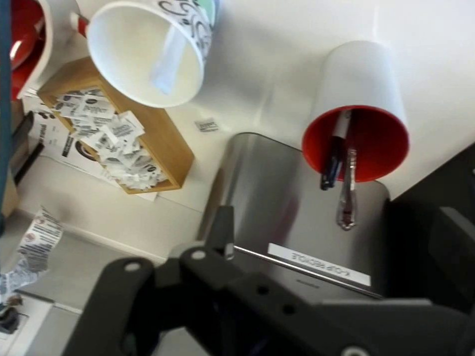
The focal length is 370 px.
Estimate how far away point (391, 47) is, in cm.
35.5
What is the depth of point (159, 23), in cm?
29.2
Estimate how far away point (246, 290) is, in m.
0.091
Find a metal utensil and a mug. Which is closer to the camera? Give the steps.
Metal utensil: at (347, 207), depth ≈ 33.1 cm
Mug: at (358, 89), depth ≈ 29.6 cm
Depths: 29.6 < 33.1
Closer to the camera: mug
